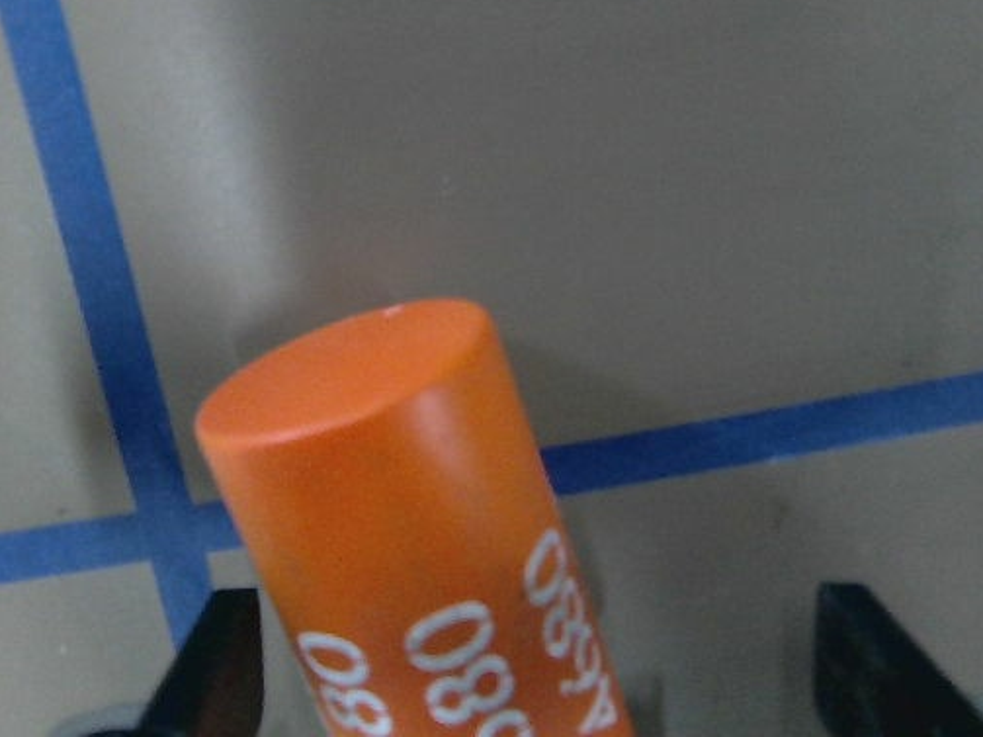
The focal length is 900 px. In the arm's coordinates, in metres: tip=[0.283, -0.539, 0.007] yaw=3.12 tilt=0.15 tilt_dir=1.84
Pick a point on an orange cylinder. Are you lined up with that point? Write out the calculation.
Orange cylinder: at (374, 458)
Spot straight below the gripper: (542, 596)
Offset right in the picture ≈ -0.026 m
Offset up in the picture ≈ 0.044 m
Picture right, in the arm's axes = (cos(yaw), sin(yaw)) = (cos(3.12), sin(3.12)) = (-1.000, 0.022)
Picture up, in the arm's axes = (-sin(yaw), cos(yaw)) = (-0.022, -1.000)
Move = offset right * picture right + offset up * picture up = -0.026 * (-1.000, 0.022) + 0.044 * (-0.022, -1.000) = (0.025, -0.045) m
Goal = tip + move = (0.283, -0.539) + (0.025, -0.045) = (0.308, -0.584) m
Distance to move = sqrt(0.025^2 + (-0.045)^2) = 0.051 m
Lined up (within 0.02 m)? 0.051 >= 0.02, so no
